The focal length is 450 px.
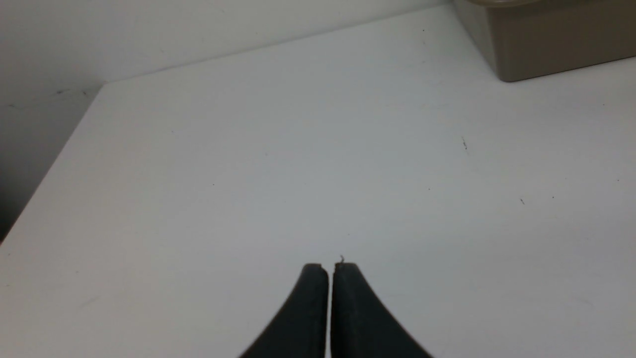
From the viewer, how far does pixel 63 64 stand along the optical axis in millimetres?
565

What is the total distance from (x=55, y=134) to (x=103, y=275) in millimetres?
400

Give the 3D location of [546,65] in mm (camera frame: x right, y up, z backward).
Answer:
(188, 99, -374)

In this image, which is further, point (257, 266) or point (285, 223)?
point (285, 223)

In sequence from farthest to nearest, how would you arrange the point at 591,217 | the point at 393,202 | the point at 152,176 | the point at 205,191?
the point at 152,176 → the point at 205,191 → the point at 393,202 → the point at 591,217

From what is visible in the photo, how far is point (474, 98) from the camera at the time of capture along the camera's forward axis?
387 millimetres

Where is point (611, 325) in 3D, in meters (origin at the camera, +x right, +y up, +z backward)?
(0.147, -0.071, -0.226)

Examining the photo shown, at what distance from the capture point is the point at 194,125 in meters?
0.457

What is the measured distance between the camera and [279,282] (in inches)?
11.41

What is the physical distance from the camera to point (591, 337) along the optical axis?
22.4cm

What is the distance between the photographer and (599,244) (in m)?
0.261

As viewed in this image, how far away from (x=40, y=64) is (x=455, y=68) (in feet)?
1.632

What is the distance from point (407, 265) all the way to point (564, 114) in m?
0.184

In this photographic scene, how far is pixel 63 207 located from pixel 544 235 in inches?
15.22

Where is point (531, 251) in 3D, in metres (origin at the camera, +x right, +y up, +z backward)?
(0.126, -0.040, -0.267)

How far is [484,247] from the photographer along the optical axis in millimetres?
276

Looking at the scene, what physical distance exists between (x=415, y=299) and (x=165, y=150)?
0.286m

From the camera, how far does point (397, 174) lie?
0.339 metres

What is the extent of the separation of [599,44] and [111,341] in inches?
16.49

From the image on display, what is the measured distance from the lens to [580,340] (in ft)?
0.736

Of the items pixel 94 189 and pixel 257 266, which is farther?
pixel 94 189

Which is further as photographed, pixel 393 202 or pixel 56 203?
pixel 56 203

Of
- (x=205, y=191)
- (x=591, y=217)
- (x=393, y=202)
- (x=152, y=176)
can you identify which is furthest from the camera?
(x=152, y=176)
